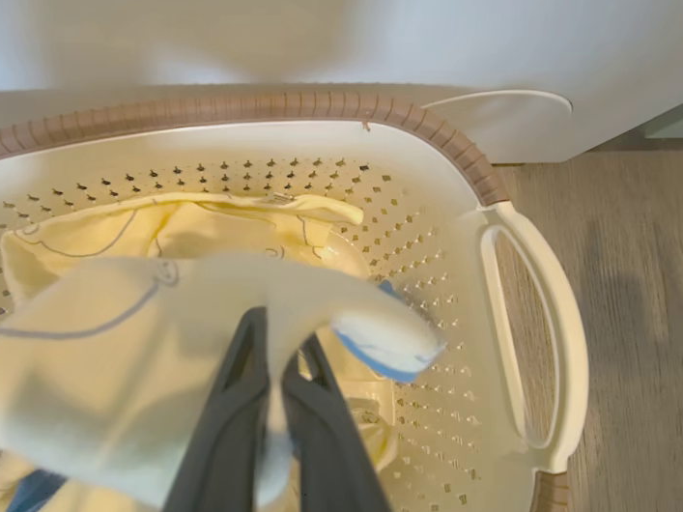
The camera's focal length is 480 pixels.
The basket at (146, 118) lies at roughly 19.1 cm from the camera.
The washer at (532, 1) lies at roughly 16.0 cm from the camera.
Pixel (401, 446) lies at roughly 29.2 cm from the camera.
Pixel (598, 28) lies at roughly 18.1 cm from the camera.
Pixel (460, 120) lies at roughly 26.0 cm from the camera.
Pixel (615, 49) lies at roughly 19.9 cm from the camera.
